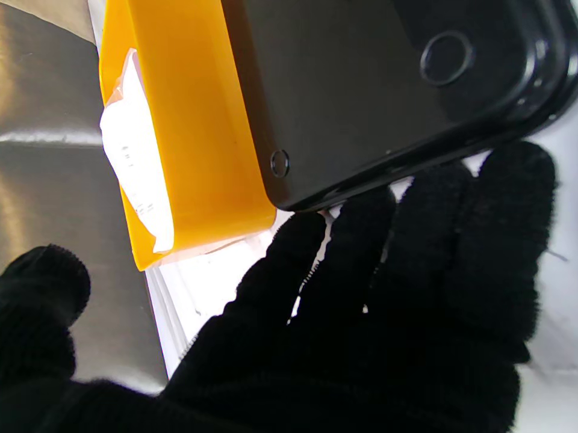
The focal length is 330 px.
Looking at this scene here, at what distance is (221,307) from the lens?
265 mm

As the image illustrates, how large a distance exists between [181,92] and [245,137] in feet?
0.131

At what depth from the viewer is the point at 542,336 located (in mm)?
93

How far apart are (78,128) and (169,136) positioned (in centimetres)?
46.6

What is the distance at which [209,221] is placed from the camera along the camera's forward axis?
162 mm

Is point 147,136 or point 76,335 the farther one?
point 76,335

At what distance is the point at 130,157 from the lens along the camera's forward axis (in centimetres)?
21.0

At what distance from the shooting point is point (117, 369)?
43.1cm

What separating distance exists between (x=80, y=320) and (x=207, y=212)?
1.266 ft

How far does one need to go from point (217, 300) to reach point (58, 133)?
1.367 ft

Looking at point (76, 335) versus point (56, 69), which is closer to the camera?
point (76, 335)

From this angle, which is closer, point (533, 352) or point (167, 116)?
point (533, 352)

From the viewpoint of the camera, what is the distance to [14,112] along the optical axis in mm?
456

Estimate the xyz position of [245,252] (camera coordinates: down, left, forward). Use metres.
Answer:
(0.024, 0.029, 0.219)

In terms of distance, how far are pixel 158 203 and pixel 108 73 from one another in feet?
0.370

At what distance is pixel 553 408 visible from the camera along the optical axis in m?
0.092

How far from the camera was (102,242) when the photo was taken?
47.1cm

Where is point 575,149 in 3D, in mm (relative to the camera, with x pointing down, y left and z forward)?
(-16, -70, 84)

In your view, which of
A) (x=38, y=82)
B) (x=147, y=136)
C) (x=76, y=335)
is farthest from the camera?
(x=38, y=82)

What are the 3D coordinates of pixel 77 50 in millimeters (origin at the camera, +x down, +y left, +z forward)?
(-290, 369, 552)

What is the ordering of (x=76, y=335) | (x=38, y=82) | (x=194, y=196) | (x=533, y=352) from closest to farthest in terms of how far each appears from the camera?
(x=533, y=352) < (x=194, y=196) < (x=76, y=335) < (x=38, y=82)

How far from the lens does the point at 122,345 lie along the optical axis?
0.444 metres

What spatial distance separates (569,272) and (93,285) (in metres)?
0.506
